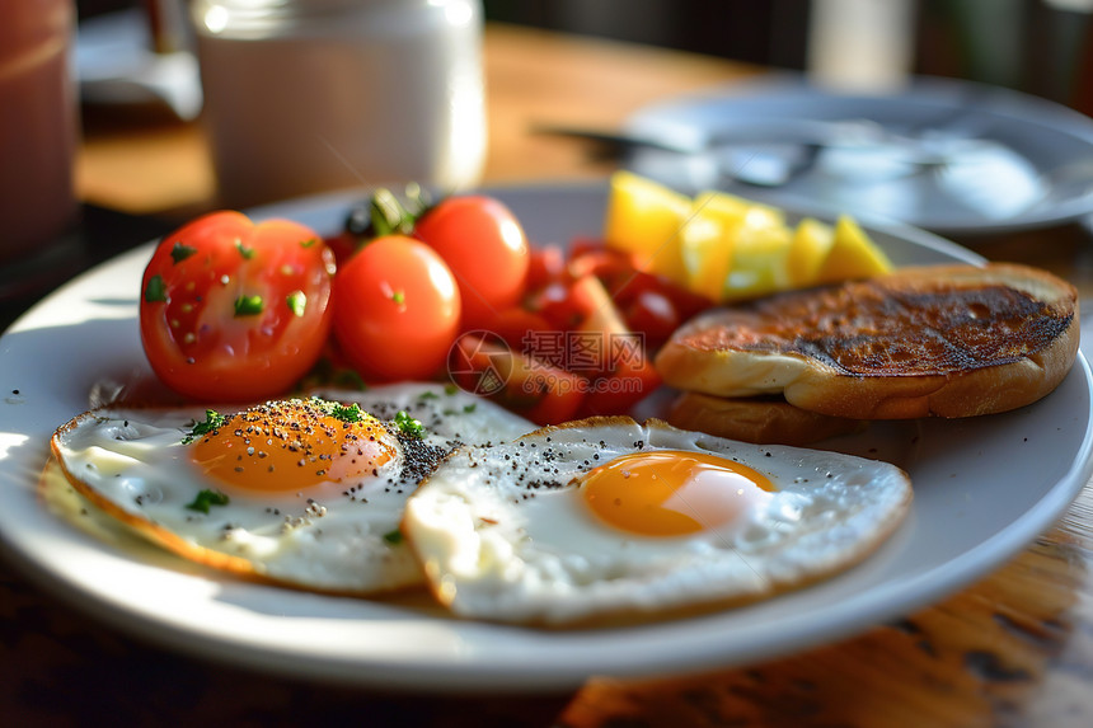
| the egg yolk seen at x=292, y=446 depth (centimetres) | 29.6 |
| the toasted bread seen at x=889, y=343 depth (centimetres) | 32.7 |
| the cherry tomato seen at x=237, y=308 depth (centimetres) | 32.6 |
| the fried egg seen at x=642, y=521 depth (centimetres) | 27.5 |
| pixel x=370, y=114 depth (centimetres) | 43.6 |
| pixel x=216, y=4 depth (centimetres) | 43.6 |
